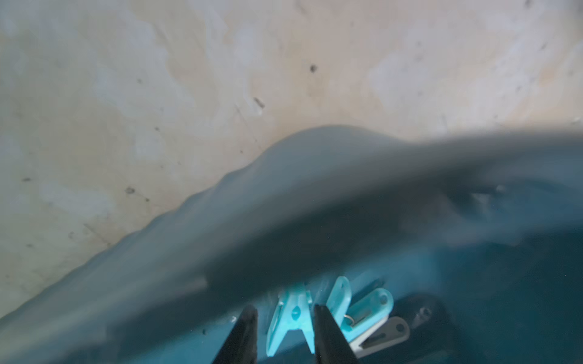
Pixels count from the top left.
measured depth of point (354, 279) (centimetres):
10.9
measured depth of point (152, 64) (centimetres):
6.3
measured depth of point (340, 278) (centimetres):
10.7
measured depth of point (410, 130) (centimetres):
7.8
